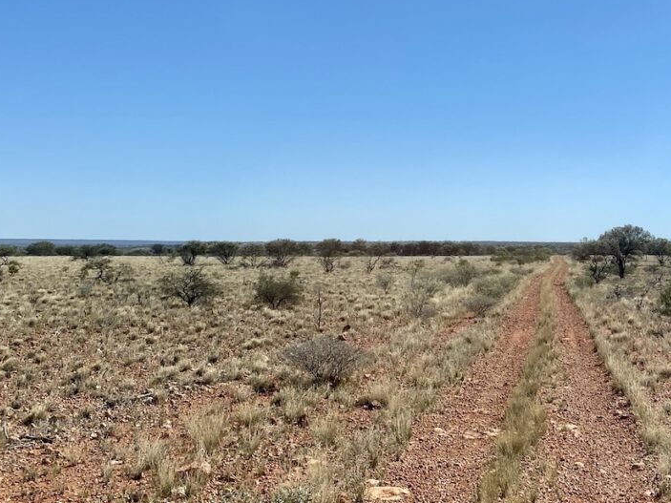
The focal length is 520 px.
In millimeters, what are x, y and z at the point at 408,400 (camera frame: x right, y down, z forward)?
(1566, 3157, 10997)

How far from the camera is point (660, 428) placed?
8709mm

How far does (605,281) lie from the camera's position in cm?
4174

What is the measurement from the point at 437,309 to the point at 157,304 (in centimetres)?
1256

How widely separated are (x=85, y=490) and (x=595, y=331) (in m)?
17.2

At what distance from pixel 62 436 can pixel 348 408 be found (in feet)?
16.7

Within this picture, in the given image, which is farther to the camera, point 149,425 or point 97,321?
point 97,321

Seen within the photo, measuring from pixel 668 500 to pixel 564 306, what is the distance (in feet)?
70.1

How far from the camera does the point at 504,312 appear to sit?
76.4 feet

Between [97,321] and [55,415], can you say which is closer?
[55,415]

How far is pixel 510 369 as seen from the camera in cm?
1352

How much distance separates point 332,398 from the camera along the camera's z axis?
11.5m

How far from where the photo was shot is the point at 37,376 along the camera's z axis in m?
12.9

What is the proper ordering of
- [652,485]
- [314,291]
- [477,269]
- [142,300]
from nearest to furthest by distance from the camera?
[652,485] < [142,300] < [314,291] < [477,269]

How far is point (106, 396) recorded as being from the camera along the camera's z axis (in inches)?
459

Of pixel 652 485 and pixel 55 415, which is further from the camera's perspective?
pixel 55 415

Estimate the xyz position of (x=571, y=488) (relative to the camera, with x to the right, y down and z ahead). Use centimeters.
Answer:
(323, 324, 690)

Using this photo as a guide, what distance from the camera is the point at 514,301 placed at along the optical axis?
2757 cm

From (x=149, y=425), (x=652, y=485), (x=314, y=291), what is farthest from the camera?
(x=314, y=291)

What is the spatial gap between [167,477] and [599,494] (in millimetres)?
5790

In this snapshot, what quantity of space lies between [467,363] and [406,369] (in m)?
1.78

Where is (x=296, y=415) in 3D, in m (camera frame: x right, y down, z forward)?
(-0.72, 3.19, 10.34)

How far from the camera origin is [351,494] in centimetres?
694
